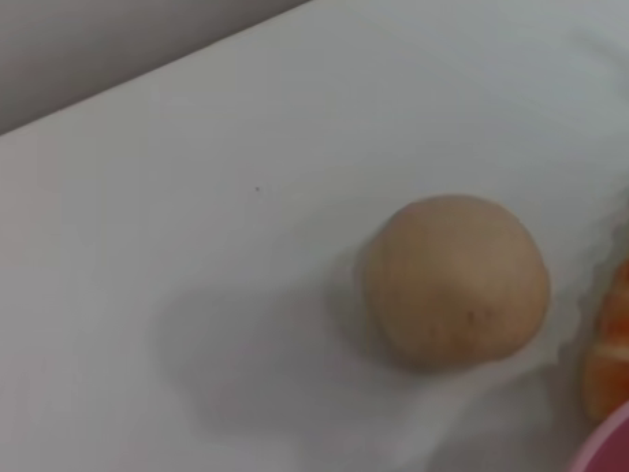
Tell me the distance from the camera to the beige ball seen at (454, 279). [meters] Roughly is fine. -> Approximately 0.27 m
Please tell me the depth of the point at (267, 341) as seen from the camera. [meters] Roughly is fine. -> Approximately 0.30 m
The point at (190, 167) or the point at (188, 391), which one's closer? -> The point at (188, 391)
camera to the point at (357, 413) distance pls
[meters] Roughly is fine. -> Approximately 0.28 m
